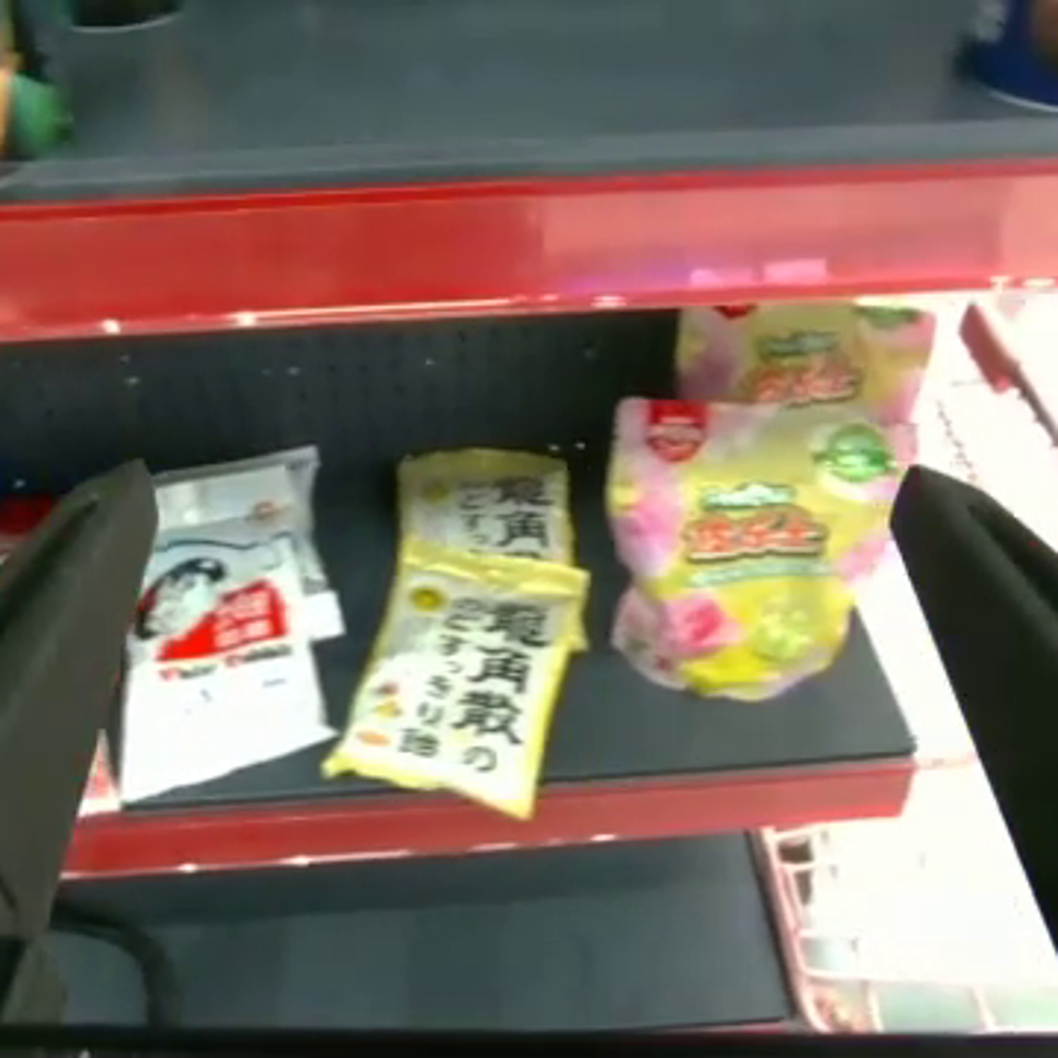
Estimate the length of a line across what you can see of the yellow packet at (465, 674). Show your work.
Real span ≈ 12.5 cm
Edge pixels: (374, 652), (556, 697)
Span in pixels = √((556 − 374)² + (697 − 652)²) = 187 px
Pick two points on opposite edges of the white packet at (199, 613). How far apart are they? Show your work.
Real span ≈ 17.5 cm
Edge pixels: (184, 526), (228, 772)
Span in pixels = √((228 − 184)² + (772 − 526)²) = 250 px
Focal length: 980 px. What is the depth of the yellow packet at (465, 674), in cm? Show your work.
Depth = focal length × real span ÷ span in pixels = 980 × 12.5 ÷ 187 = 65.5 cm
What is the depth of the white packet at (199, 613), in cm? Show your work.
Depth = focal length × real span ÷ span in pixels = 980 × 17.5 ÷ 250 = 68.6 cm
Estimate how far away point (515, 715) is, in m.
0.617
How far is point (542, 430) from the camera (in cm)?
77.5
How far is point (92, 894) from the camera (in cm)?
96.3
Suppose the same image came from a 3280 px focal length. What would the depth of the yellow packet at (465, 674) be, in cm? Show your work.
Depth = focal length × real span ÷ span in pixels = 3280 × 12.5 ÷ 187 = 219.3 cm
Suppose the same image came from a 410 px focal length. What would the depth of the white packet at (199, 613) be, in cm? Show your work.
Depth = focal length × real span ÷ span in pixels = 410 × 17.5 ÷ 250 = 28.7 cm
